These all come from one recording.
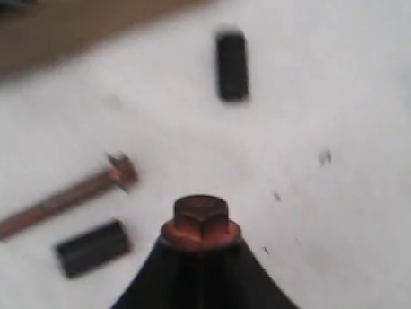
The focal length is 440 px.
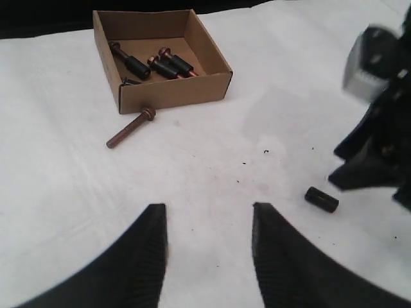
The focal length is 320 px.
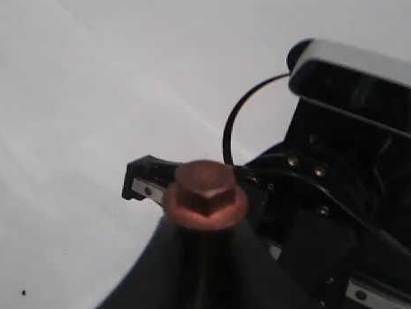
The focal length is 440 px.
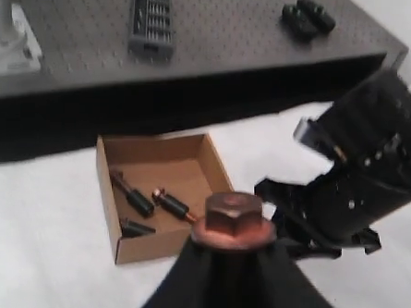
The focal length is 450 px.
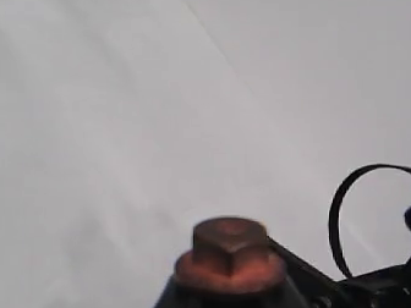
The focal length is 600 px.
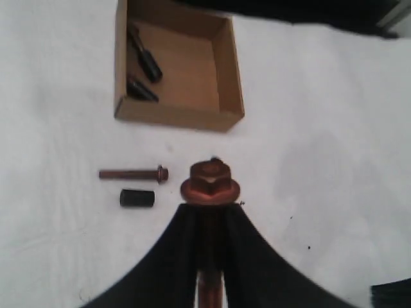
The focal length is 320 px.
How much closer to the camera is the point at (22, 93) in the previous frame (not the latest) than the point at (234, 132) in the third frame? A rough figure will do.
12 in
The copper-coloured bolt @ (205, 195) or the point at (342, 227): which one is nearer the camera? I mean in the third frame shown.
the copper-coloured bolt @ (205, 195)
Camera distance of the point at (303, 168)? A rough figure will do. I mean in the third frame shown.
7 in
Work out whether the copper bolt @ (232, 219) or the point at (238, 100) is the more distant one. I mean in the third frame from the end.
the point at (238, 100)
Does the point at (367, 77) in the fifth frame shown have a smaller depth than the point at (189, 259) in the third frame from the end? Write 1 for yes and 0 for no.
0
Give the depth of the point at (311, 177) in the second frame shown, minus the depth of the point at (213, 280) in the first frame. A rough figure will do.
12 in
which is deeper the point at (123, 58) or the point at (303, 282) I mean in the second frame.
the point at (123, 58)
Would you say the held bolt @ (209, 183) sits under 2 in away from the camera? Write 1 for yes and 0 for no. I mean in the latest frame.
0
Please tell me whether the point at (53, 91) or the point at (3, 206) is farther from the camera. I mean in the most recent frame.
the point at (53, 91)
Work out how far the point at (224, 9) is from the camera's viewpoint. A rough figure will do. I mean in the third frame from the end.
34 in
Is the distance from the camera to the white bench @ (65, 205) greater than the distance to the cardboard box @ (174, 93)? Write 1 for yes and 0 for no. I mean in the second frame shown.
0
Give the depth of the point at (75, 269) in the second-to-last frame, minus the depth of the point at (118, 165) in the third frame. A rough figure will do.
-5 in
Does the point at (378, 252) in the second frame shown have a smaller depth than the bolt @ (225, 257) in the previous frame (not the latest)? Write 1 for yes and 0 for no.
0
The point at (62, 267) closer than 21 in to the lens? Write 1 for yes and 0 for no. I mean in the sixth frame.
1
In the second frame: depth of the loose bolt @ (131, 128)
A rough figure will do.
15 in
